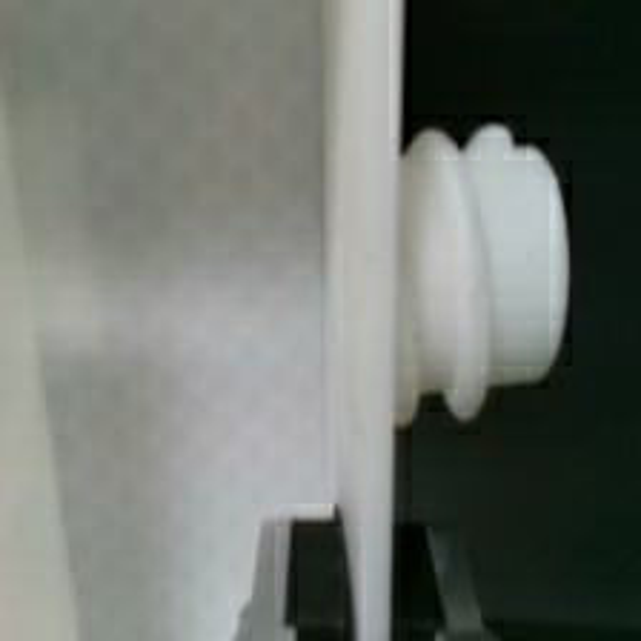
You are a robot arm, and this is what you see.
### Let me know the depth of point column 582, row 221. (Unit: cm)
10.8 centimeters

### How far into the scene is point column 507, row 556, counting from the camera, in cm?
12.4 centimeters

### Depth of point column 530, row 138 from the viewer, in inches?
4.1 inches

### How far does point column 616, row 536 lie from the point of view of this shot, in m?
0.128 meters

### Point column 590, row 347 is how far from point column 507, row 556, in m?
0.038 meters

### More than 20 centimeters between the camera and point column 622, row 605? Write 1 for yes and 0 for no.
0

